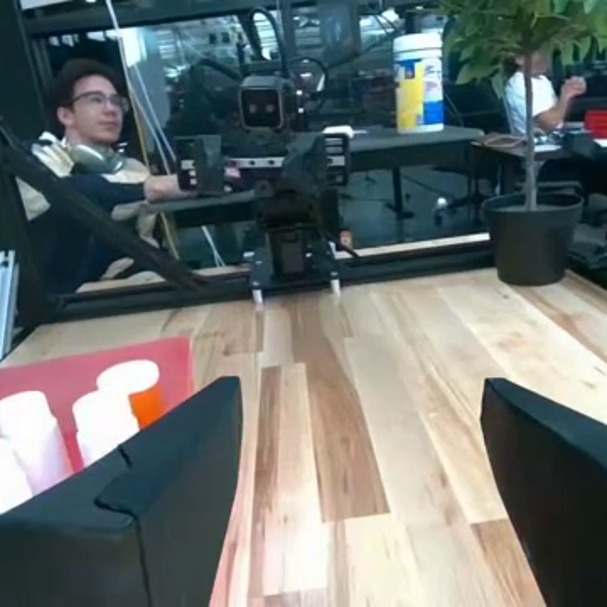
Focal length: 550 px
| lateral correction for the white cap at pixel column 130, row 376 | left |
